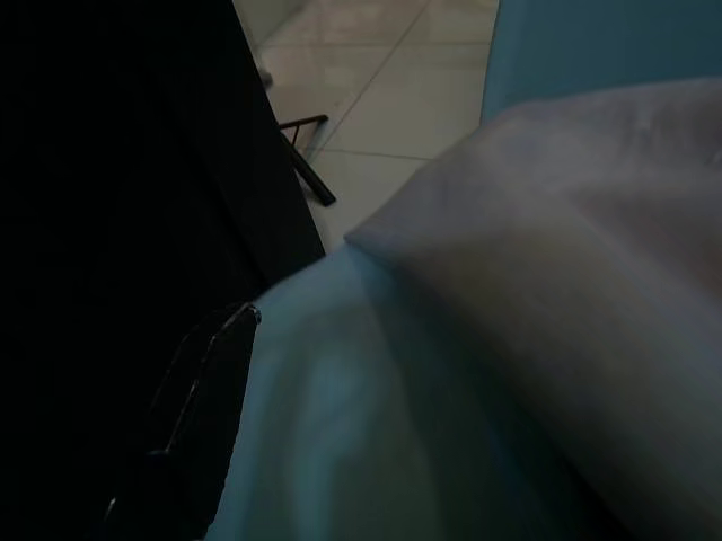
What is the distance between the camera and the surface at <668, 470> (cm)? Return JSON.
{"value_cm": 6.5}
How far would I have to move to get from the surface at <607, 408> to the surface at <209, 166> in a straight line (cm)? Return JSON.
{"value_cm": 45.5}
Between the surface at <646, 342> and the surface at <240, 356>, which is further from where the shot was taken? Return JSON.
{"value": "surface at <240, 356>"}
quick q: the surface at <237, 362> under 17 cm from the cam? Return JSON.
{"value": true}
